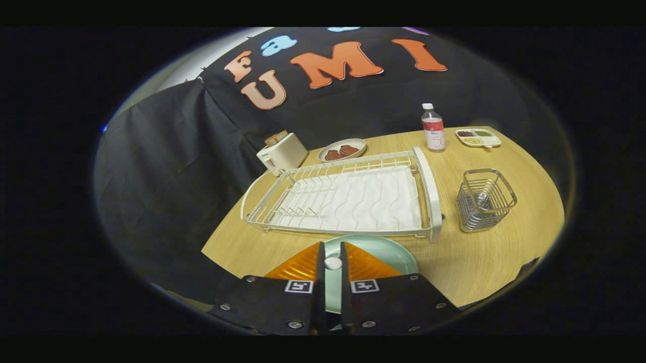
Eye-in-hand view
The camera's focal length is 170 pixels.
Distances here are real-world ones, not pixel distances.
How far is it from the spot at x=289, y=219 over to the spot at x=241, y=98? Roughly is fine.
Around 85 centimetres.
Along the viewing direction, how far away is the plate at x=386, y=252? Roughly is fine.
Around 24 centimetres.
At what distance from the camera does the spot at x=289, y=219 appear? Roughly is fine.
Around 45 centimetres.
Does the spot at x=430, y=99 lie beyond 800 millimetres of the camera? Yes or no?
No.
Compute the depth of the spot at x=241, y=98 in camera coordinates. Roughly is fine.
Around 73 centimetres.
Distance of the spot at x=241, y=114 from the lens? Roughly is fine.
Around 82 centimetres.
